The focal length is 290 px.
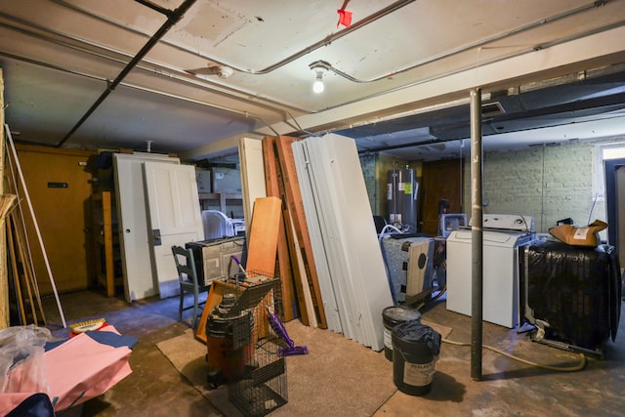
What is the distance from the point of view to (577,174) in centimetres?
536

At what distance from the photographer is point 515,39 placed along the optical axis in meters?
1.86

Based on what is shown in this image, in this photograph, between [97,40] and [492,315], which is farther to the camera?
[492,315]

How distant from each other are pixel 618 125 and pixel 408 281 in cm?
399

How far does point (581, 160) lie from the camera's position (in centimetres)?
531

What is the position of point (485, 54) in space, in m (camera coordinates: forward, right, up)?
(2.04, 1.22, 1.08)

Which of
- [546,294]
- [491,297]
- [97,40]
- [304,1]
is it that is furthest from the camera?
[491,297]

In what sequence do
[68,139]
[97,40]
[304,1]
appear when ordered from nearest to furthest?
[304,1] → [97,40] → [68,139]

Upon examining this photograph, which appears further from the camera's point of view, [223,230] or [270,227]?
[223,230]

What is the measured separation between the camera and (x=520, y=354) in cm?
247

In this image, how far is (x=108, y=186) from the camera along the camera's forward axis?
443 cm

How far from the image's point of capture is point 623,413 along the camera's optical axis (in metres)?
1.79

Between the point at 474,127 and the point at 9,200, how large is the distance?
338cm

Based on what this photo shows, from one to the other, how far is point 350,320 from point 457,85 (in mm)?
2250

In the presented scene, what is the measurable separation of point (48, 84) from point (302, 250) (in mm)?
2629

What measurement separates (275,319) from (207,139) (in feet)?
10.1

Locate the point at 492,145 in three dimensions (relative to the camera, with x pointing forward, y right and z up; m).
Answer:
(5.48, 3.39, 1.19)

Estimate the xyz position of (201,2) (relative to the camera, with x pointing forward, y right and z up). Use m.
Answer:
(1.46, -0.56, 1.03)

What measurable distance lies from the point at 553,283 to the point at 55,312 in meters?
5.44

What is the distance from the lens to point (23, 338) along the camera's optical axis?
5.19 ft

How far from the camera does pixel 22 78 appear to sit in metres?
2.25

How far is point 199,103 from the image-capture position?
9.43 feet

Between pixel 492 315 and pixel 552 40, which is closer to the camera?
pixel 552 40
